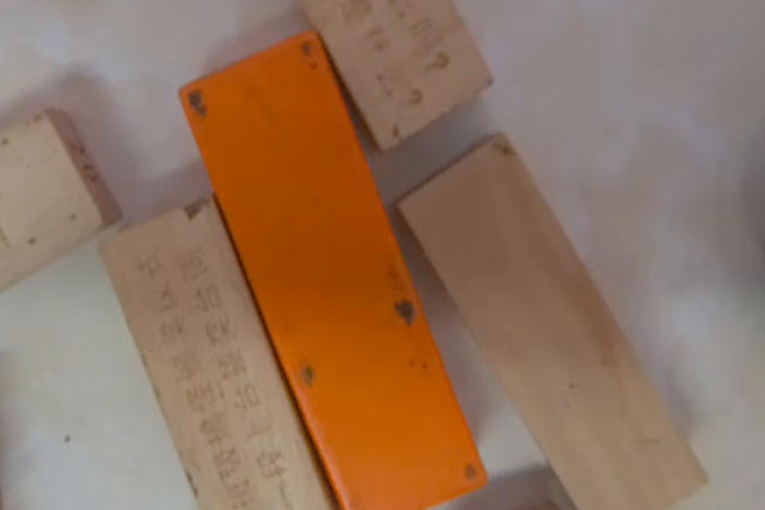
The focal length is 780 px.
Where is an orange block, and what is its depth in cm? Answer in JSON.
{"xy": [266, 110], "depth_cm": 15.0}
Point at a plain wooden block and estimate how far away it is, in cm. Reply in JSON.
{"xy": [17, 202], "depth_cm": 15.2}
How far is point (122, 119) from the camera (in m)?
0.165
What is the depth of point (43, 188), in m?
0.152
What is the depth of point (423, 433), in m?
0.152
